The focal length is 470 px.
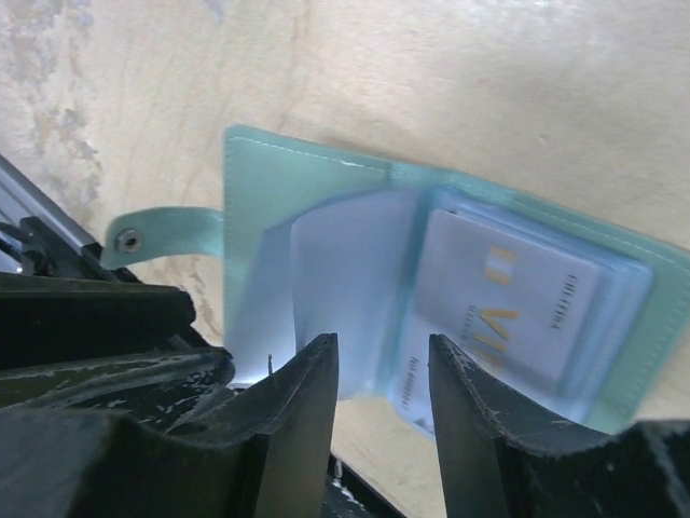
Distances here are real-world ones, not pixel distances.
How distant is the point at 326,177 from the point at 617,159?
9.1 centimetres

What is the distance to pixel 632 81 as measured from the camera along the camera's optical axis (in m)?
0.116

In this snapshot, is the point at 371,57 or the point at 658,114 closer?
the point at 658,114

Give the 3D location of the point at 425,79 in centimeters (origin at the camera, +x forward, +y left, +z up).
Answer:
(15.2, -2.6, 5.9)

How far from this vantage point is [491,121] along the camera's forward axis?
0.142m

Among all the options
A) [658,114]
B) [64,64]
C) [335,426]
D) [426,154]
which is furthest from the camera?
[64,64]

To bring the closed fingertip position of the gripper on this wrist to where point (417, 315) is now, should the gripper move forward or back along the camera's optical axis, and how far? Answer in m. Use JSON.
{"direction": "forward", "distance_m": 0.023}

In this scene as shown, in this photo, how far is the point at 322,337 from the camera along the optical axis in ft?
0.448

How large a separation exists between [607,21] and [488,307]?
0.087m

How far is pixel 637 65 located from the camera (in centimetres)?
11.4

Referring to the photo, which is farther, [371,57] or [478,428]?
[371,57]

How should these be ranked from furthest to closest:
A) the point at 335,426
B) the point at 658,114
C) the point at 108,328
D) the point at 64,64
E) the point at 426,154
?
the point at 64,64, the point at 335,426, the point at 426,154, the point at 108,328, the point at 658,114

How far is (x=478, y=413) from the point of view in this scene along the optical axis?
3.09 inches

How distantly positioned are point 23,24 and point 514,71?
1.026ft

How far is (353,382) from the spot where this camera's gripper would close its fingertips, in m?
0.053

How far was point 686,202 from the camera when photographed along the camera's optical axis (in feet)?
0.379

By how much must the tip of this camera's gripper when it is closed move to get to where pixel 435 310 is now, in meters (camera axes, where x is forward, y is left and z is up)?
(0.016, -0.020, 0.010)

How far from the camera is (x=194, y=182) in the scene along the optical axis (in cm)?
24.5

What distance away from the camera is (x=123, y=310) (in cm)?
13.9

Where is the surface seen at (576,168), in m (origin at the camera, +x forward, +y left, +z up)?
(0.131, -0.067, 0.026)

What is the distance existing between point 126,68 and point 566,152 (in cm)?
22.4

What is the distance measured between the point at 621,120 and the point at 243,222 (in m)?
0.128

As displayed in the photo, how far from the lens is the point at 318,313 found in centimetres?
16.9

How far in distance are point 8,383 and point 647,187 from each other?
0.157m

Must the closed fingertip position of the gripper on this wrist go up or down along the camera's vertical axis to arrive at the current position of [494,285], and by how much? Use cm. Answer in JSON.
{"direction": "up", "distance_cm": 2.0}

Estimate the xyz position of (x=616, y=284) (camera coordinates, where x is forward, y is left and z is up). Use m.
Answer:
(0.124, -0.076, -0.007)

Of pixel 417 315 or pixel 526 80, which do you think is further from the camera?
pixel 417 315
